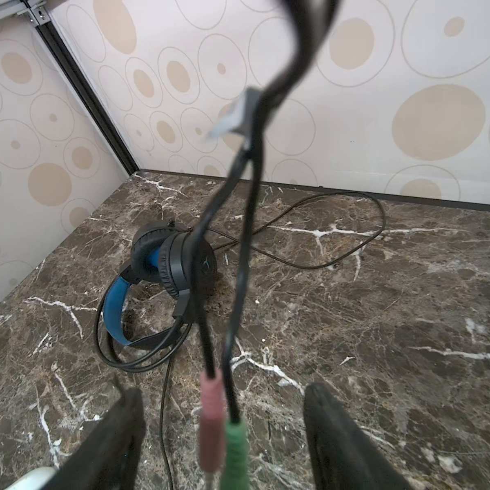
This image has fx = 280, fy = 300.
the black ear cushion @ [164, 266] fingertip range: 12.0 inches
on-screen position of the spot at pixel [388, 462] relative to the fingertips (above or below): below
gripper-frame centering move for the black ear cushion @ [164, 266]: left: 3.2 inches; down: 4.6 inches
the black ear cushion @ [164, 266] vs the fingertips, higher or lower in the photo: higher
